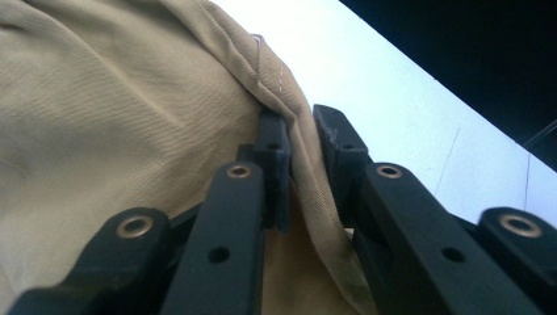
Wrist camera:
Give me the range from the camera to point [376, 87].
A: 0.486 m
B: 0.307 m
B

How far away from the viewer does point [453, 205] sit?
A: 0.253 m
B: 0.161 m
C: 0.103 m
A

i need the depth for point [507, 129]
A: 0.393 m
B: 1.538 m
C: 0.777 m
C

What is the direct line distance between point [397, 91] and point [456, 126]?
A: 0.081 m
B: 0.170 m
A

